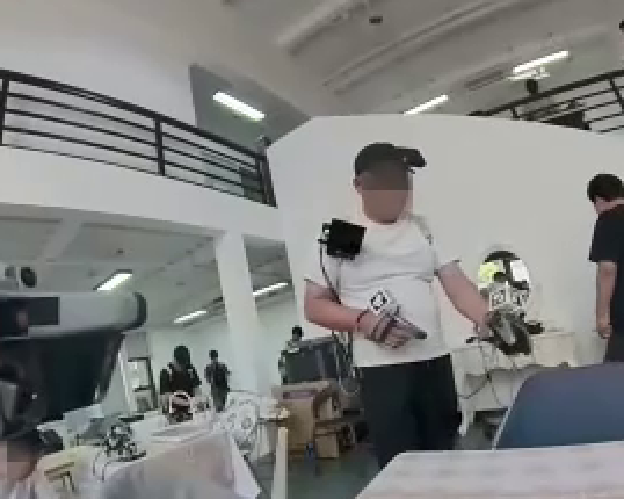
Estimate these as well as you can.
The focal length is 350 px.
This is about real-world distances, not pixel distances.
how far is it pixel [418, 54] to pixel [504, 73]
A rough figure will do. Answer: 180 cm.
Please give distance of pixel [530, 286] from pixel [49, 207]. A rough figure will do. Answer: 386 cm.
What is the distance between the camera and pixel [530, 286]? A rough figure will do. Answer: 277 cm.
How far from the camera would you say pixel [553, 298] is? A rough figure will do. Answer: 264 cm.
